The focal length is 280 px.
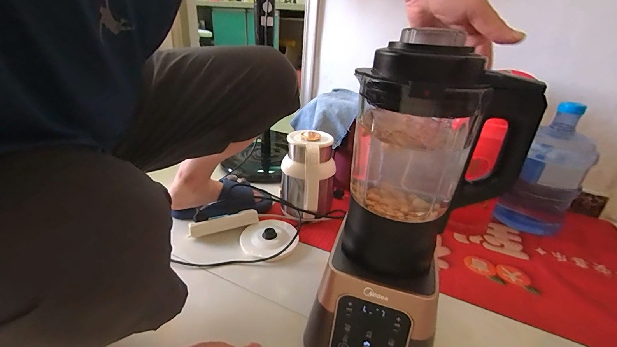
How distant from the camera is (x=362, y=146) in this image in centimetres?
37.4

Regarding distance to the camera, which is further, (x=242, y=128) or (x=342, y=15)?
(x=342, y=15)

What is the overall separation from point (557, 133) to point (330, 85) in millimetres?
762

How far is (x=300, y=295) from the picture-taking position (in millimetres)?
590

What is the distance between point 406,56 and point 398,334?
1.147 feet

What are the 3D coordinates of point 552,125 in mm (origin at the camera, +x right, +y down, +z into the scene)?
(659, -129, 765)

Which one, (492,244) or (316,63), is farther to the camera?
(316,63)

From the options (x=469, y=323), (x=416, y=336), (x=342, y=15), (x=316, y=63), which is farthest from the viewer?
(x=316, y=63)

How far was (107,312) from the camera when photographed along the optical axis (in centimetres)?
20.2

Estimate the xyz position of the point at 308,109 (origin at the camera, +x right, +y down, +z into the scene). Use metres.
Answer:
(-0.001, -0.219, 0.970)

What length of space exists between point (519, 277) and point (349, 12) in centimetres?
96.9

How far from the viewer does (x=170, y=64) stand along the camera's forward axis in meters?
0.475

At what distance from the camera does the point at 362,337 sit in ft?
1.320

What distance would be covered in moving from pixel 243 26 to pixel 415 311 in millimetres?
2762

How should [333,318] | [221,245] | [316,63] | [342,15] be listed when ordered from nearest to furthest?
[333,318] → [221,245] → [342,15] → [316,63]

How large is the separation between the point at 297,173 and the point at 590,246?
79.0cm

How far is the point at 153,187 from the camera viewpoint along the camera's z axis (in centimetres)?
22.7

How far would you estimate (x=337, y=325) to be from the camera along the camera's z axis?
1.345ft

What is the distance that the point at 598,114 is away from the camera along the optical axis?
2.812 feet

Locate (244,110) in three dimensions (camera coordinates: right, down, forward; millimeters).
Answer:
(-130, -128, 575)

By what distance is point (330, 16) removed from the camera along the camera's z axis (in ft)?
3.539

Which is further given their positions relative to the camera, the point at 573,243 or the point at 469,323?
the point at 573,243

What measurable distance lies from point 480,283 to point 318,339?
1.361 feet
